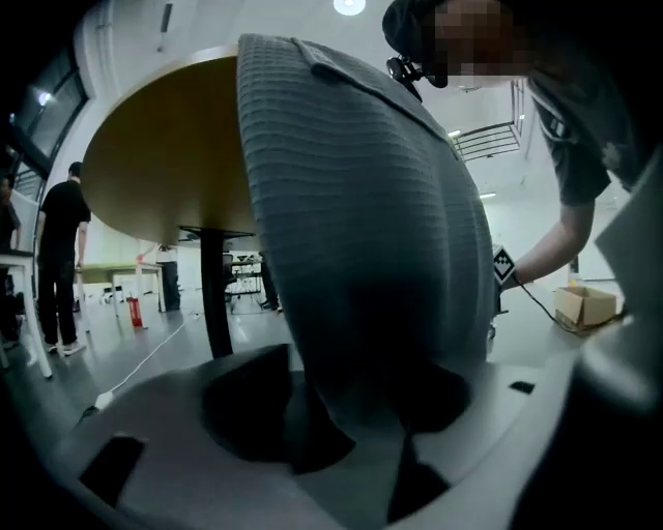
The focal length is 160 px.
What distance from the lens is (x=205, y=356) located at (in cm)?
85.0

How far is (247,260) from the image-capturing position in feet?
7.27

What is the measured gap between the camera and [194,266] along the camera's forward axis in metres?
5.84

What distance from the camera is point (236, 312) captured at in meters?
2.09

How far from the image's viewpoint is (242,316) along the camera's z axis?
1.91 meters

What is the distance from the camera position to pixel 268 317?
6.154 ft

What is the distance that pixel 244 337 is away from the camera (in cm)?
124.1

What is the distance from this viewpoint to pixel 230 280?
115.34 inches
